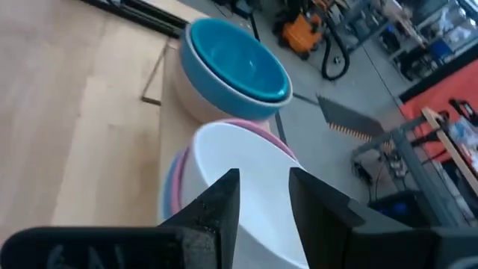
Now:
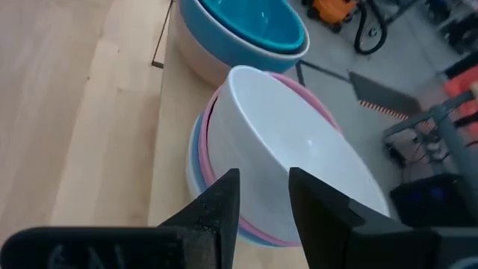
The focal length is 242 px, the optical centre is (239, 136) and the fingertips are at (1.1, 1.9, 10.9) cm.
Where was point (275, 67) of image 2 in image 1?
[264, 113]
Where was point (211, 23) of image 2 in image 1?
[209, 75]
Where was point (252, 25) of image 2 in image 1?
[241, 73]
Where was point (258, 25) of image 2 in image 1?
[246, 72]
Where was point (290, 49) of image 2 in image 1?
[275, 98]
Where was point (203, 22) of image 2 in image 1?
[202, 74]
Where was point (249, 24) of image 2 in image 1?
[238, 72]
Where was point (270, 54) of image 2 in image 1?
[258, 102]
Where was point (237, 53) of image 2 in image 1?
[228, 99]
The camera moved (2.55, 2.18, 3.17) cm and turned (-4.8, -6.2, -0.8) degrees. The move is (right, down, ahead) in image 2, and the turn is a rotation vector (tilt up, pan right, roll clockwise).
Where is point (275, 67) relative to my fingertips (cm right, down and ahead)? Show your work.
Match in image 1: (264, 113)
Lens distortion: small
Corrected for the turn = (264, 113) rotated by (4.8, 6.2, 0.8) degrees = (292, 92)
Disparity in y = 92 - 67 = 25 px
Pixels from centre = 92 - 136 = -44 px
Depth = (focal length * move down - pixels from centre * move ahead) / disparity = (242 * 2.18 - (-44) * 3.17) / 25 = (527.56 - (-139.48)) / 25 = 667.04 / 25 = 26.7 cm
Right of the camera = (x - centre x) * depth / focal length = (275 - 239) * 26.7 / 242 = 4.0 cm
Down from the camera = (y - centre y) * depth / focal length = (67 - 136) * 26.7 / 242 = -7.6 cm
From the fingertips = (right, down, depth) - fingertips = (4.0, -7.6, 26.7) - (1.1, 1.9, 10.9) = (2.9, -9.5, 15.8) cm
Between the fingers? no
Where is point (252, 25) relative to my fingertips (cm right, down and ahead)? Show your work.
Match in image 1: (241, 73)
Lens distortion: small
Corrected for the turn = (241, 73) rotated by (4.8, 6.2, 0.8) degrees = (269, 50)
Disparity in y = 50 - 25 = 25 px
Pixels from centre = 50 - 136 = -86 px
Depth = (focal length * move down - pixels from centre * move ahead) / disparity = (242 * 2.18 - (-86) * 3.17) / 25 = (527.56 - (-272.62)) / 25 = 800.18 / 25 = 32.0 cm
Right of the camera ≈ 1.6 cm
Down from the camera ≈ -14.8 cm
From the fingertips = (right, down, depth) - fingertips = (1.6, -14.8, 32.0) - (1.1, 1.9, 10.9) = (0.5, -16.7, 21.1) cm
Between the fingers? no
